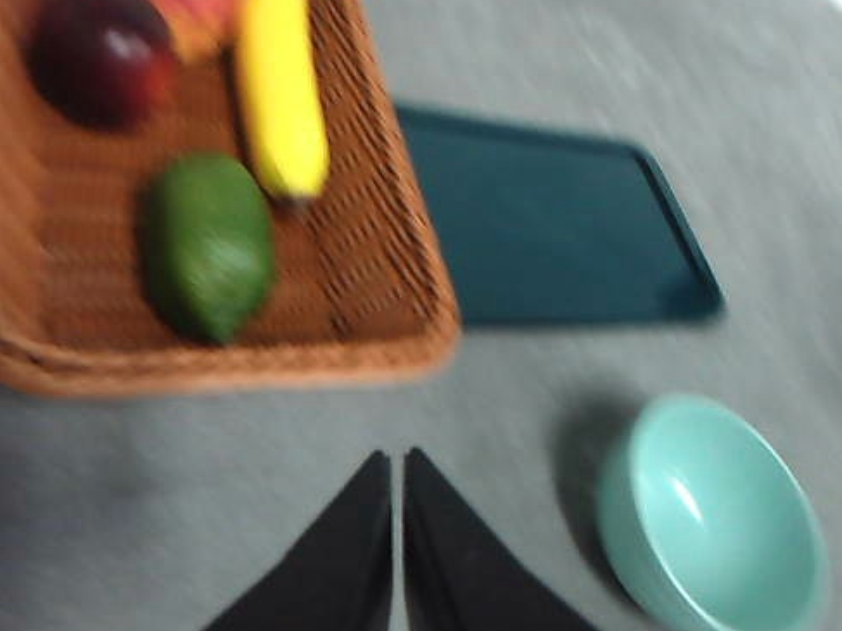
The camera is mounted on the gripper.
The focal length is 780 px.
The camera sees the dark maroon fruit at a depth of 333 millimeters.
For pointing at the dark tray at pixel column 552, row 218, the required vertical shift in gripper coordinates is down.
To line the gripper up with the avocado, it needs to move 76 millimeters to the left.
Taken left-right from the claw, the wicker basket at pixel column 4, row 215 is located 144 millimeters to the left.
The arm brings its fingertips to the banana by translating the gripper 63 millimeters to the left, 51 millimeters up and 316 millimeters forward.
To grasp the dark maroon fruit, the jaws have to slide left.
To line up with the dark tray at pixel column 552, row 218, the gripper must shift right.
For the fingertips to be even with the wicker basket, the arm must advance 171 millimeters.
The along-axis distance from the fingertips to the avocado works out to 191 millimeters.
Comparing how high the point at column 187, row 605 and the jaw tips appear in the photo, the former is lower.
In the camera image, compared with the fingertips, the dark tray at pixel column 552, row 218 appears higher.
